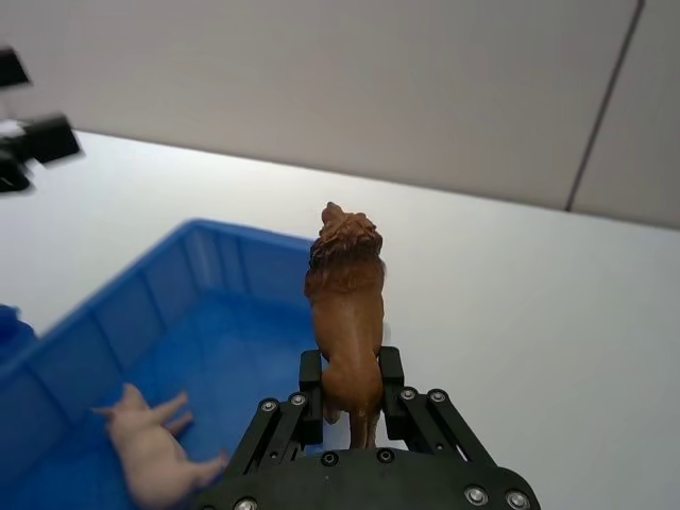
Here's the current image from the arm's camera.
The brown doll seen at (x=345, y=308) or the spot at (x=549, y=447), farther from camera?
the spot at (x=549, y=447)
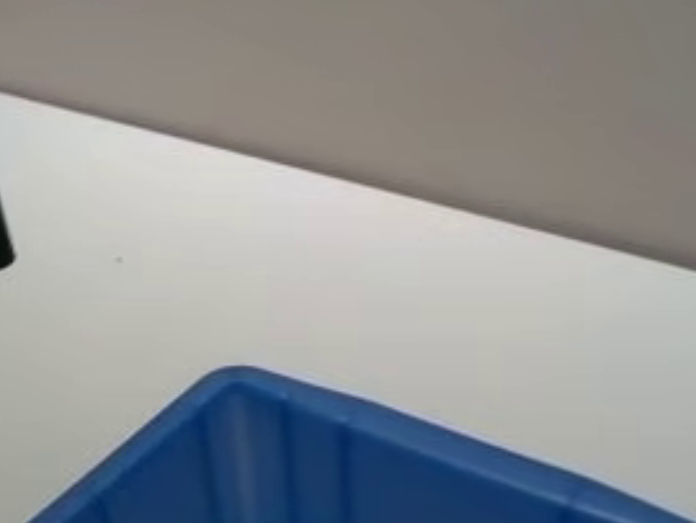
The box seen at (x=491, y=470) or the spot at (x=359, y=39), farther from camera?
the spot at (x=359, y=39)
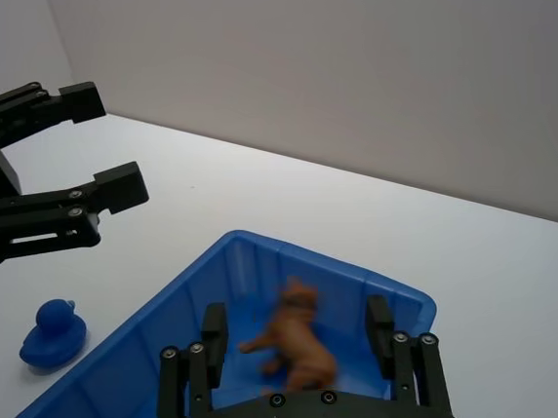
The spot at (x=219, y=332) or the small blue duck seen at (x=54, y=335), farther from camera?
the small blue duck seen at (x=54, y=335)
